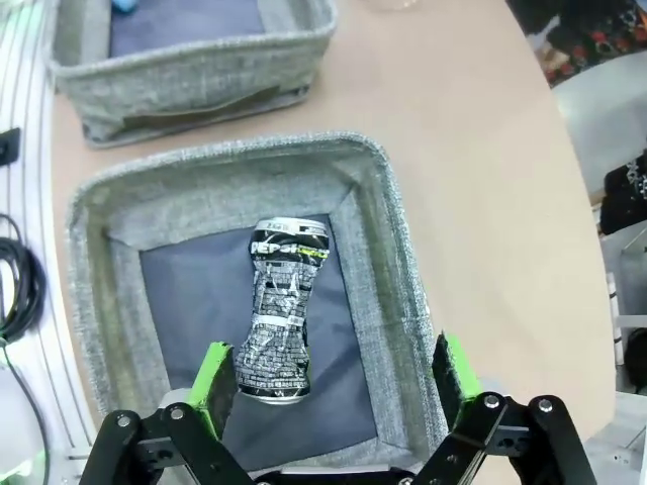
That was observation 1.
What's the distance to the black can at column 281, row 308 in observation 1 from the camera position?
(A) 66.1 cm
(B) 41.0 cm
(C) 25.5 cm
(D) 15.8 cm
C
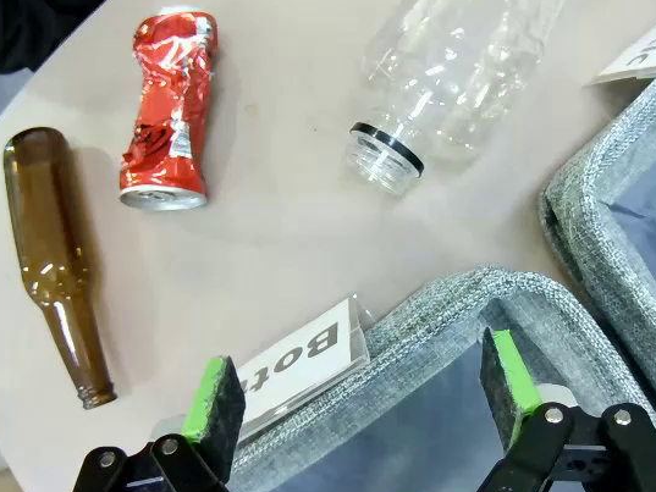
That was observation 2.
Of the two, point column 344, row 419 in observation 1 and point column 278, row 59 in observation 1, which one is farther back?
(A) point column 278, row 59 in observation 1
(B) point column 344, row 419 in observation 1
B
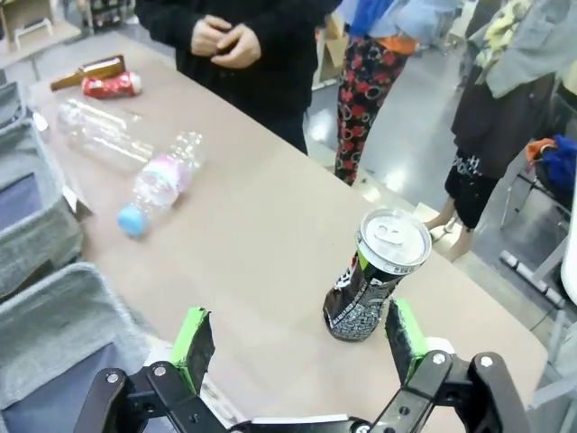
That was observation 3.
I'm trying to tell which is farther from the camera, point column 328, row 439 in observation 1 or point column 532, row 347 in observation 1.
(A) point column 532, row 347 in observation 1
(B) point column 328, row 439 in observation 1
A
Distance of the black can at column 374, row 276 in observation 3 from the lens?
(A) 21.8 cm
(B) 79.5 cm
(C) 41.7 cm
A
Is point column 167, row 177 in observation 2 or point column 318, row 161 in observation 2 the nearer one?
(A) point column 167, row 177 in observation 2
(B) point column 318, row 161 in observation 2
A
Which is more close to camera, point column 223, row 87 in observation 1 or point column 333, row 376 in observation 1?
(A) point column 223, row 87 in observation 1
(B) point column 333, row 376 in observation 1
A
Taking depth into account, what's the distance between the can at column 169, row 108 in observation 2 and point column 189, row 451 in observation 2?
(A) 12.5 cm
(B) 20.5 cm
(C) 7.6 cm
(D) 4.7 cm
B
